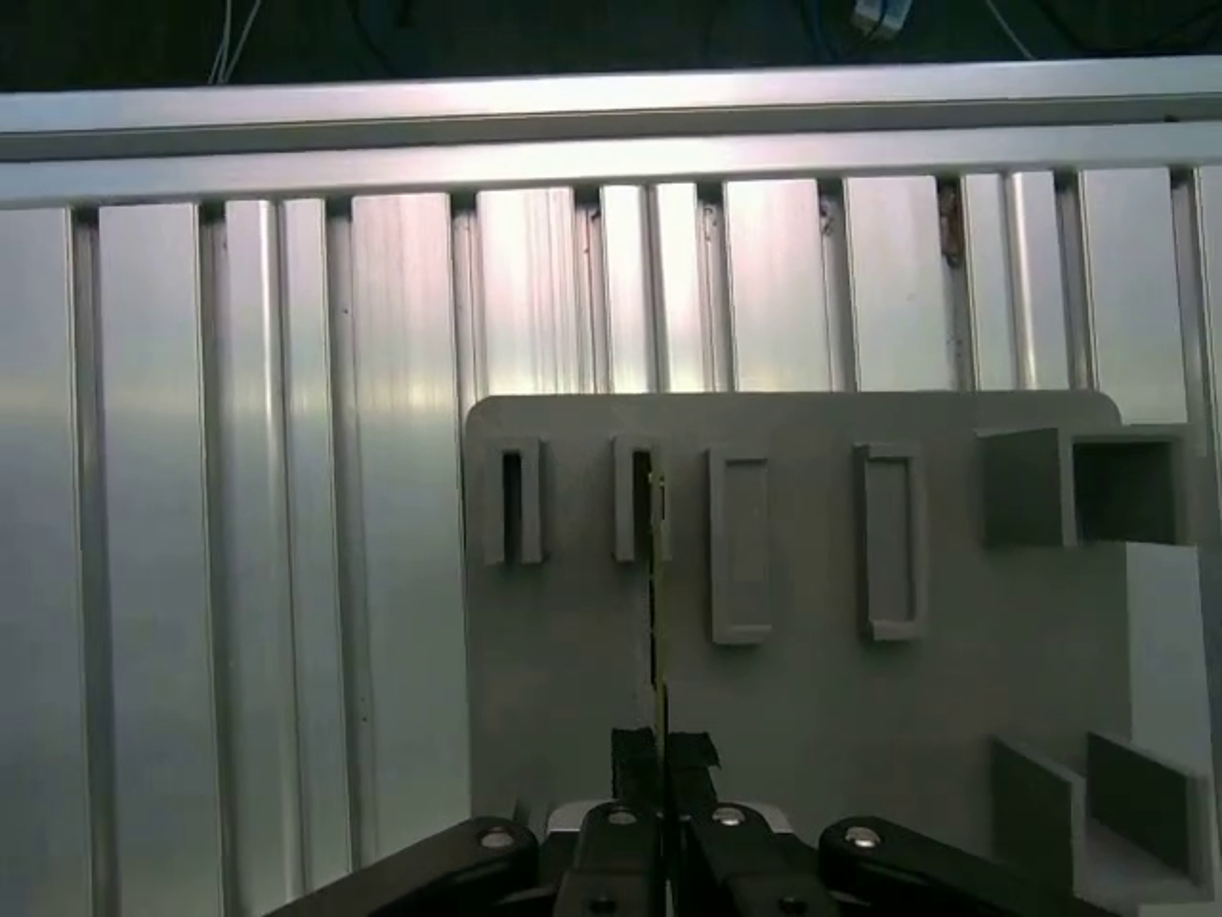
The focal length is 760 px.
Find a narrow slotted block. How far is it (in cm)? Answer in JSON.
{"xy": [892, 554], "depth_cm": 22.5}
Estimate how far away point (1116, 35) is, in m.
1.132
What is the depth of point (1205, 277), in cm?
24.8
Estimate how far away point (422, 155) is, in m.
0.241
